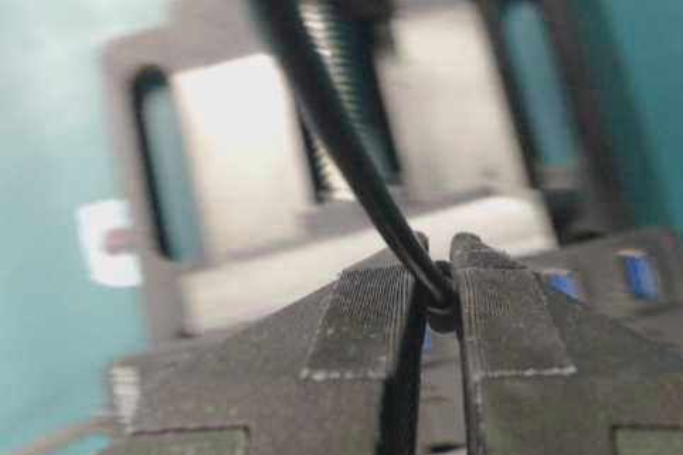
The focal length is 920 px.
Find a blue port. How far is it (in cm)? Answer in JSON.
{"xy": [641, 271], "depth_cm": 24.6}
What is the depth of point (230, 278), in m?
0.254
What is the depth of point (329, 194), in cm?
28.1
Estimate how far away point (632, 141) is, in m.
0.308
